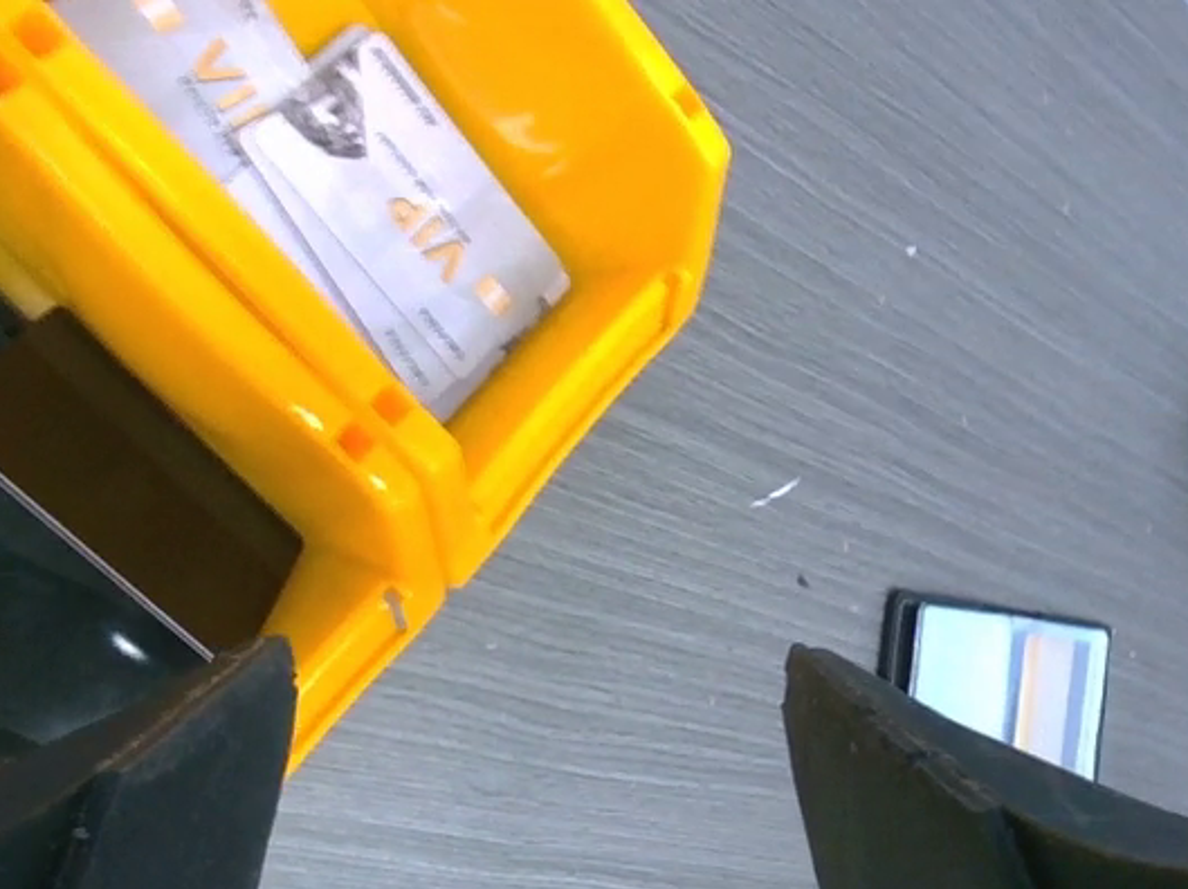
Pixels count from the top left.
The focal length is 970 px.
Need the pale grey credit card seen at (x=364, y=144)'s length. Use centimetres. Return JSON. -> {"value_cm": 9.0}
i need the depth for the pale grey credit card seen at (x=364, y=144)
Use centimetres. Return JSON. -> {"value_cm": 26.5}
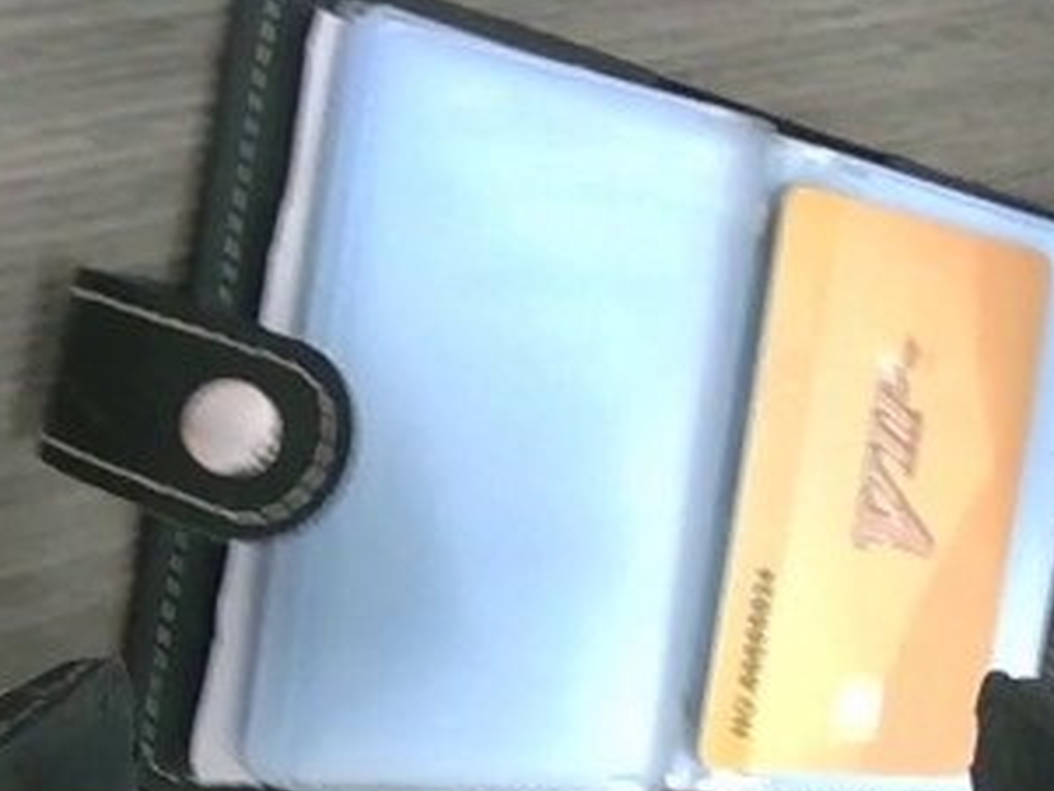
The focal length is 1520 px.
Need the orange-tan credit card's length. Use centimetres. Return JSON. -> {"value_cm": 8.5}
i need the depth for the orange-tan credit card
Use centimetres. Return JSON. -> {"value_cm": 22.9}
